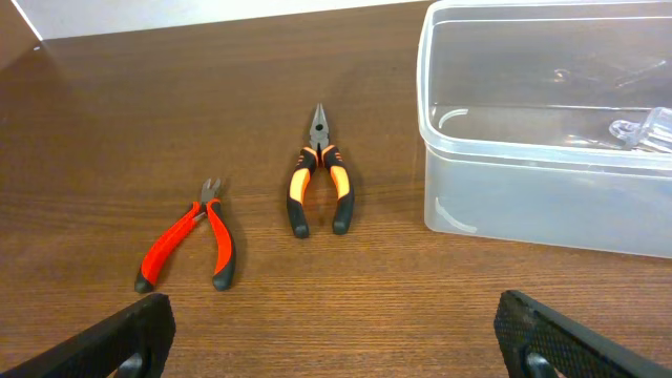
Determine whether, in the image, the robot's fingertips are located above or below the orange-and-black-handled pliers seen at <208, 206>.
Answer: below
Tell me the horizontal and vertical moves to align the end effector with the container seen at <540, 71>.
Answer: right 19.1 cm and up 3.2 cm
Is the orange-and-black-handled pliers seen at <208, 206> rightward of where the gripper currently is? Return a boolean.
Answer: false
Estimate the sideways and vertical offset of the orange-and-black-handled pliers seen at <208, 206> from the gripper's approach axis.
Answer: left 10.6 cm and down 6.4 cm
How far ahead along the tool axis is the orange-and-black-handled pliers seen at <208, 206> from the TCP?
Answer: around 17.5 cm
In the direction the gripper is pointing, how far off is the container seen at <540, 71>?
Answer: around 26.4 cm
